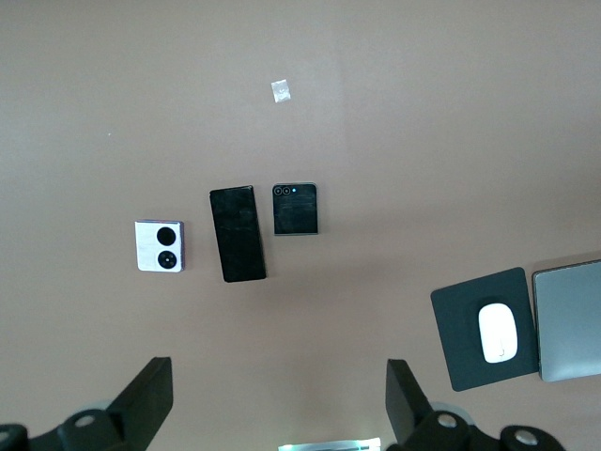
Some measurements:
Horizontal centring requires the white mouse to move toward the left.
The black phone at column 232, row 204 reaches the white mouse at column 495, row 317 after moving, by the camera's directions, 43.9 centimetres right, 18.9 centimetres down and 2.4 centimetres forward.
